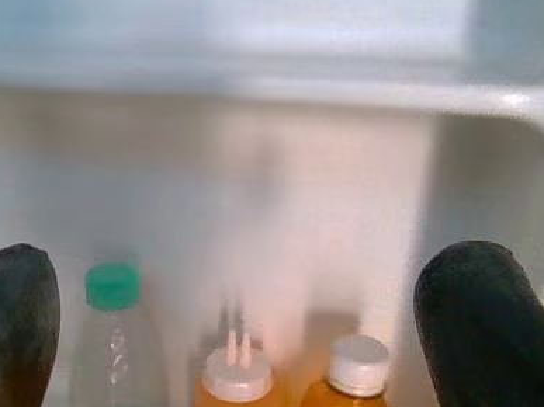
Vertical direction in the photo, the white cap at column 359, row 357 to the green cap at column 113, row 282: up.
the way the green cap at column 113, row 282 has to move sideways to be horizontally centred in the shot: right.
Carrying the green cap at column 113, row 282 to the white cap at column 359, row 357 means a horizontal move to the right in the frame.
